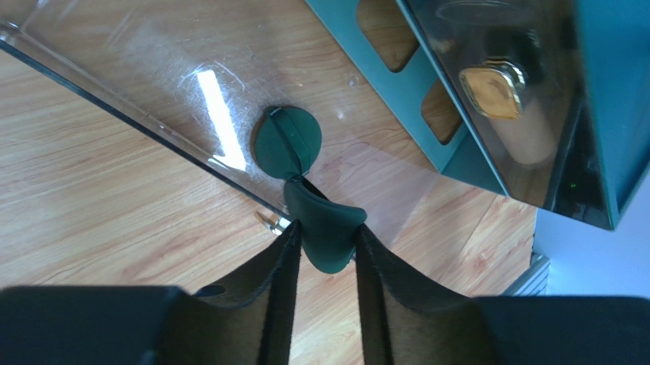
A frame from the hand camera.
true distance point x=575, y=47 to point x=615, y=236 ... 57.2 cm
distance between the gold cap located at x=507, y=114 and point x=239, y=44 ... 16.3 cm
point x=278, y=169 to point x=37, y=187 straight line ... 13.6 cm
